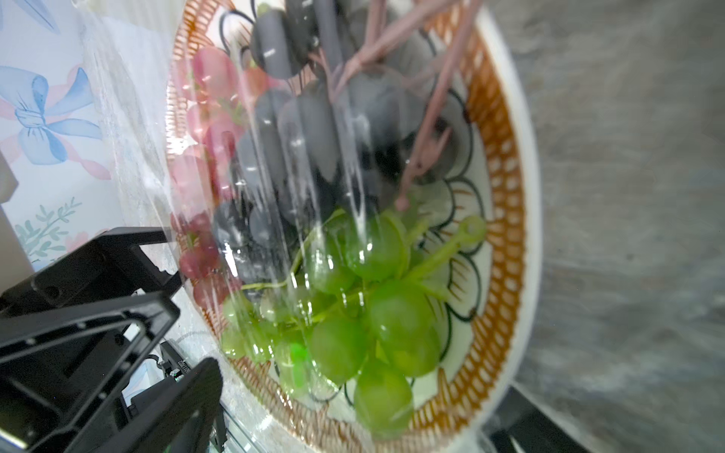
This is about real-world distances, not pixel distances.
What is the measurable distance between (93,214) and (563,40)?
70.9 centimetres

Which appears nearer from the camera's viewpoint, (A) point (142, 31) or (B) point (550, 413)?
(B) point (550, 413)

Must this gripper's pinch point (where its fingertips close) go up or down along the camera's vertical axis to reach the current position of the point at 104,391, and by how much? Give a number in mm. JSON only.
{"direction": "down", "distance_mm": 21}

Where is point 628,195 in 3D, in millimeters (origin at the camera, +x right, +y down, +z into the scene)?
(80, -8, 72)

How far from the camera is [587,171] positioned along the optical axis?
0.076 meters

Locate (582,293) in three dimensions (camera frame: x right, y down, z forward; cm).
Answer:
(7.7, 2.0, 8.2)

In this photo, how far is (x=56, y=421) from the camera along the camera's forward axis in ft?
0.368

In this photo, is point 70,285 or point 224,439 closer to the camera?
point 70,285

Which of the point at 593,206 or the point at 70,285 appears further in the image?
the point at 70,285

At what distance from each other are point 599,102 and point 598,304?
2.26 inches

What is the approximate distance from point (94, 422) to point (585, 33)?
0.777ft

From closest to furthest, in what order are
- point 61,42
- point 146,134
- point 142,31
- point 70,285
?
point 70,285, point 142,31, point 146,134, point 61,42

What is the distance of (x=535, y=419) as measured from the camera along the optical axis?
6.4 cm

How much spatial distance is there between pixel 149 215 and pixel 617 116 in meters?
0.451

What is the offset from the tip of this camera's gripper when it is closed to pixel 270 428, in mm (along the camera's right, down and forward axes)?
(-73, 128, 145)

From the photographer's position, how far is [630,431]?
0.267 feet

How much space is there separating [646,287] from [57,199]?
0.735 meters

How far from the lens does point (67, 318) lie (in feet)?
0.346

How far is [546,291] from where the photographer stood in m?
0.088

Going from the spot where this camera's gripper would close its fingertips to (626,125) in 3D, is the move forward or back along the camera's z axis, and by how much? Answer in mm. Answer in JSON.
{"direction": "back", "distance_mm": 26}

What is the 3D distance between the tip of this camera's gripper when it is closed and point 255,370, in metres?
0.084

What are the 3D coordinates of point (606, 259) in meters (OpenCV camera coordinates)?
(0.080, 0.009, 0.078)

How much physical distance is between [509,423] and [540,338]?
3.6cm

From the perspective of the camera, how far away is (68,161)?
1.534 ft

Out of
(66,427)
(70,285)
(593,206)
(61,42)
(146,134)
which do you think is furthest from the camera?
(61,42)

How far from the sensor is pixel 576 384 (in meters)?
0.088

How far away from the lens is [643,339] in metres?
0.076
